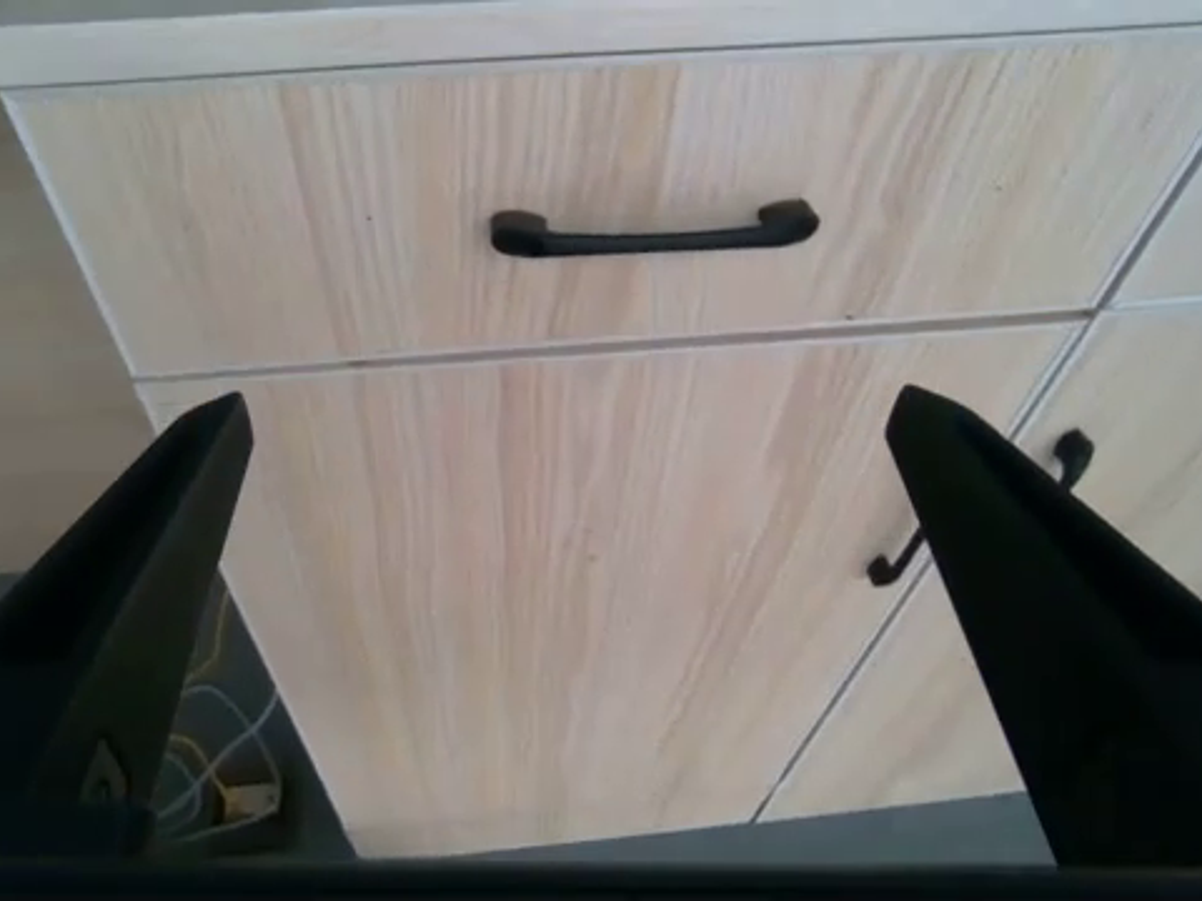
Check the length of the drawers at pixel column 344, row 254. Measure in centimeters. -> 46.4 cm
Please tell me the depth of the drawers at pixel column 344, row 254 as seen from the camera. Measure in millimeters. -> 331 mm
